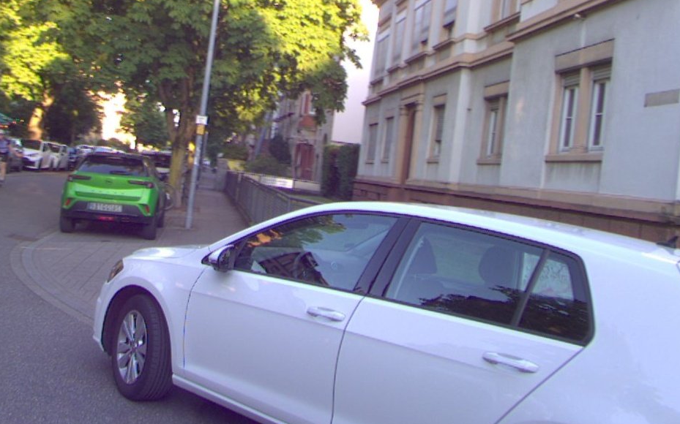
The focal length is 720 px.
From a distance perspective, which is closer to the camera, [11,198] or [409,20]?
[11,198]

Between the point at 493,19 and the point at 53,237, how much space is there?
13061mm

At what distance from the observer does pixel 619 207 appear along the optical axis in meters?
12.1

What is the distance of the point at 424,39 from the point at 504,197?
10.1 metres

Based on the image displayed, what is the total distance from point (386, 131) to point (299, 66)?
9.07m

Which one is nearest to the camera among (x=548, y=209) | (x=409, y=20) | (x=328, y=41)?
(x=548, y=209)

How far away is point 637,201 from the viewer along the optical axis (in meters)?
11.7

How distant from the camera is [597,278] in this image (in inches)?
124

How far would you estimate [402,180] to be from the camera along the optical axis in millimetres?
26310

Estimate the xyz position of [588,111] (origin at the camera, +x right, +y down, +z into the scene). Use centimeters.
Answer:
(439, -177, 1367)

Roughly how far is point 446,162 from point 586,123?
310 inches

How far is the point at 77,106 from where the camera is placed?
51.2m

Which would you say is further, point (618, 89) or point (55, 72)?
point (55, 72)

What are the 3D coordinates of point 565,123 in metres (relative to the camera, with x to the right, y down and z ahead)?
(4.30, -1.69, 14.68)

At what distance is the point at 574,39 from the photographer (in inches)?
554

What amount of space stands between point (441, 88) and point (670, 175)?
11996 millimetres

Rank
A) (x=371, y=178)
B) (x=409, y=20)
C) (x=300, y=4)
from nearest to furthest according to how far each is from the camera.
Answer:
(x=300, y=4) → (x=409, y=20) → (x=371, y=178)

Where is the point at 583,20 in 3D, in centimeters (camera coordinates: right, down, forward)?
(440, -341, 1378)

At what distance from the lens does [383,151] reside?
2907 cm

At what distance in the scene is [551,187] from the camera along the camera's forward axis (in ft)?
47.8

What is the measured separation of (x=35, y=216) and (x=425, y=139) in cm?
1283

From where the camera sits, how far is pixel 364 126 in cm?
3415

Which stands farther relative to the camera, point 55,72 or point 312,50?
point 55,72
